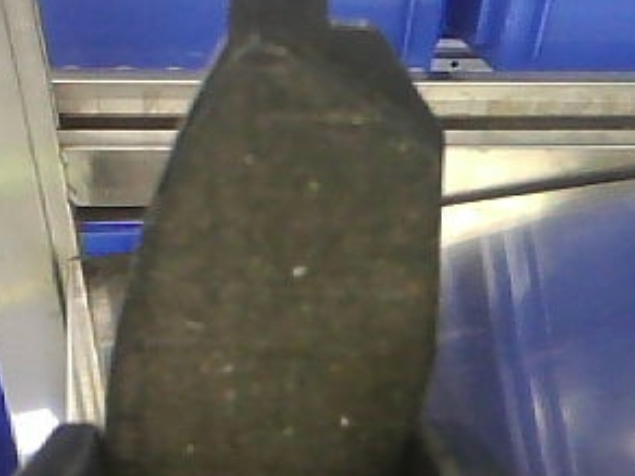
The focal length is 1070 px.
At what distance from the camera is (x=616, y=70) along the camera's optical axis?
787mm

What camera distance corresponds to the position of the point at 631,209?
0.672m

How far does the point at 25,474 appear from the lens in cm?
10.7

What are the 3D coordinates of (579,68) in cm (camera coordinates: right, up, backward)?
(18.7, 12.2, -78.1)

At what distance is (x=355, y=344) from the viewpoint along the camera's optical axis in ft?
0.358

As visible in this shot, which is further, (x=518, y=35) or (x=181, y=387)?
(x=518, y=35)

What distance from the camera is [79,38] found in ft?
2.399

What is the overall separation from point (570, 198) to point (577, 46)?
0.461 ft

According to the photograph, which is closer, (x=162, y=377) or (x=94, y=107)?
(x=162, y=377)

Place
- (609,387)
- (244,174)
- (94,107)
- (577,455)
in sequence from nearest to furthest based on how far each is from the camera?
(244,174), (577,455), (609,387), (94,107)

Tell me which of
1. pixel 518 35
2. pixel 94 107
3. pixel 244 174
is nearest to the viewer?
pixel 244 174

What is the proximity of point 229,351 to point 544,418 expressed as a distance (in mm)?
410

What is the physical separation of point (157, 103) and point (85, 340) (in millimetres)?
175

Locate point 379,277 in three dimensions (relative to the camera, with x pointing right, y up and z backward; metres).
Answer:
(0.006, -0.004, -0.109)

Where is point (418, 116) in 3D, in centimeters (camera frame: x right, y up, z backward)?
(1.0, 1.2, -10.9)

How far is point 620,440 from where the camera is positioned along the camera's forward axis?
481 millimetres

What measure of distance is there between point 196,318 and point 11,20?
512 mm

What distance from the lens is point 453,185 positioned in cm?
69.2

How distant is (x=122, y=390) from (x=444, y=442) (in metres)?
0.033

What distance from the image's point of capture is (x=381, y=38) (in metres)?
0.112

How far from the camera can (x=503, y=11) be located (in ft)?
2.476

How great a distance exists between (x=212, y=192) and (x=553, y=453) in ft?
1.305

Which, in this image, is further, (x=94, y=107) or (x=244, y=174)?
(x=94, y=107)
